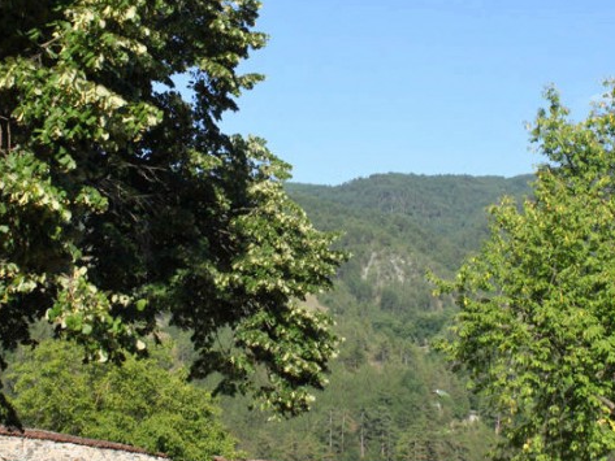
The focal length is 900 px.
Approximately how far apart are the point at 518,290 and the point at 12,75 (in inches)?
718

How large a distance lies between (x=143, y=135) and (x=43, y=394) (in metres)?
33.4

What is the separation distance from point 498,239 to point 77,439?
1393cm

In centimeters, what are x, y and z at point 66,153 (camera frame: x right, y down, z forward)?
(-333, -107, 1261)

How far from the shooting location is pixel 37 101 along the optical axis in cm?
1202

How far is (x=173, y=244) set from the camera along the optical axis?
793 inches

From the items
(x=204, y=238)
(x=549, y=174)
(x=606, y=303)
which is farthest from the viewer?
(x=549, y=174)

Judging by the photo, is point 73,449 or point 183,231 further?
point 73,449

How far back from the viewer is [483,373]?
2762 centimetres

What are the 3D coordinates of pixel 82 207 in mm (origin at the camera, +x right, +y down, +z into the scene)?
(-3504, -372, 14236)

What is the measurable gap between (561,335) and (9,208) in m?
16.6

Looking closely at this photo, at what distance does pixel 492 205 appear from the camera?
2998 centimetres

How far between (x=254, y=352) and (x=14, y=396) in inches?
1704

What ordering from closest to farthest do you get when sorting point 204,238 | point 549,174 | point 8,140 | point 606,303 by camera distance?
point 8,140 → point 204,238 → point 606,303 → point 549,174

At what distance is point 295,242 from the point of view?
2239 centimetres

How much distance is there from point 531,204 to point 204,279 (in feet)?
42.2

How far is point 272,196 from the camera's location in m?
22.2

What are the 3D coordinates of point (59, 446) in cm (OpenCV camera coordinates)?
(-676, 588, 2524)

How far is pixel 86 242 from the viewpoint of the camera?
1924 centimetres

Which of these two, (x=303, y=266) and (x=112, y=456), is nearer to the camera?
(x=303, y=266)

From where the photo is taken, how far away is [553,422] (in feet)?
81.3

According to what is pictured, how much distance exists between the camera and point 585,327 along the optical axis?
24.3 metres

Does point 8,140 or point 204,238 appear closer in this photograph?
point 8,140
